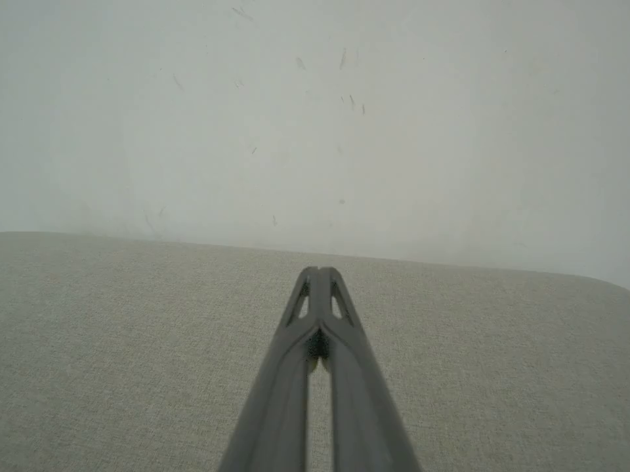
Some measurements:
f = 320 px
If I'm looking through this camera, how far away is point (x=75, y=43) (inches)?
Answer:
Roughly 19.2 inches.
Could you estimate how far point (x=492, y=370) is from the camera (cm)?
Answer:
Somewhere near 27.5 centimeters.
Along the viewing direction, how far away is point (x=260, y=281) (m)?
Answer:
Somewhere near 0.387 meters.
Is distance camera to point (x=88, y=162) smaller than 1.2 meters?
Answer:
Yes.
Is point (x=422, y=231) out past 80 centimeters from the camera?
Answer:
No.
